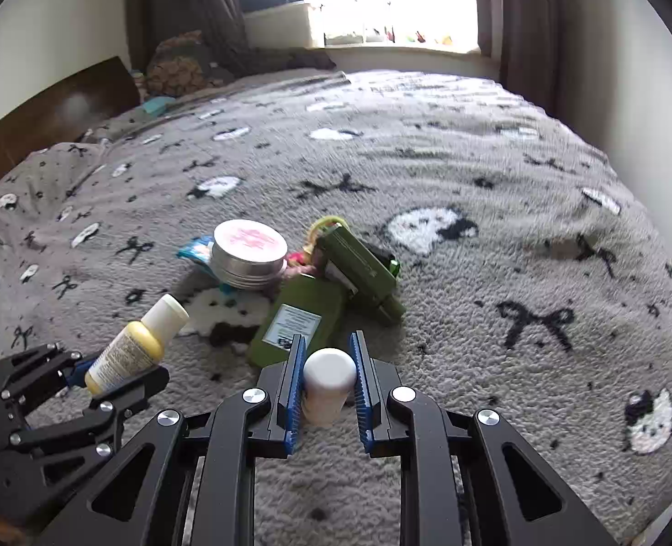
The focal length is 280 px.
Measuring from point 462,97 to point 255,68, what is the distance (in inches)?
46.13

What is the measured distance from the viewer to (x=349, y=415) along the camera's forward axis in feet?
0.54

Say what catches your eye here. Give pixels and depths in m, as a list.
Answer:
- small white-capped tube (327,380): 0.092 m

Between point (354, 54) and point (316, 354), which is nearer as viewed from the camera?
point (316, 354)

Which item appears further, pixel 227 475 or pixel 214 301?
pixel 214 301

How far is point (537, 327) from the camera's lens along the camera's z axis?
18.3 centimetres

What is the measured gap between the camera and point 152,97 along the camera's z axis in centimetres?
116.9

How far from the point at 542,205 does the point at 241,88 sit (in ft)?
4.24

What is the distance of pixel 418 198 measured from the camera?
0.31m

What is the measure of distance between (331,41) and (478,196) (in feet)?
5.28

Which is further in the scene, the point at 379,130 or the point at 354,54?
the point at 354,54

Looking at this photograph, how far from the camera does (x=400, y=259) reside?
0.25 metres

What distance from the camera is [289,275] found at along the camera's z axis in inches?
8.86

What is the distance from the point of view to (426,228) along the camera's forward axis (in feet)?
0.90

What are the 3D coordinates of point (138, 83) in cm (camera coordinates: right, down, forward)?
(-117.0, -115.1, 107.8)

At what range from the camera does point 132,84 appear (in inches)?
41.31

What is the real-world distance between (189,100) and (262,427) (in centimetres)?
154.1

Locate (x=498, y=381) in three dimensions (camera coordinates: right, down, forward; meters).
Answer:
(0.114, 0.075, 0.162)
